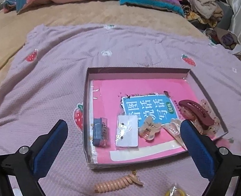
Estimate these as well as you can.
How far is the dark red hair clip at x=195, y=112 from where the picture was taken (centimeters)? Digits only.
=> 27.9
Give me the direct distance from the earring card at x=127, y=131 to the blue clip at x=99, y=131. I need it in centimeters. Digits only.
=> 5.5
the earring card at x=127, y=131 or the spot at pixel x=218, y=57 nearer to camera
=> earring card at x=127, y=131
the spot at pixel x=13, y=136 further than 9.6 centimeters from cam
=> Yes.
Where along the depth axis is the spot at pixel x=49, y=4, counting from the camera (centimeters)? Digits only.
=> 87.7
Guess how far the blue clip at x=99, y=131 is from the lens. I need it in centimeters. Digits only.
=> 23.3
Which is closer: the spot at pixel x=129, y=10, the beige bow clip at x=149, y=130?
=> beige bow clip at x=149, y=130
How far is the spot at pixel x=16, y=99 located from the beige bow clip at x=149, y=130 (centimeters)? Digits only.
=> 30.2
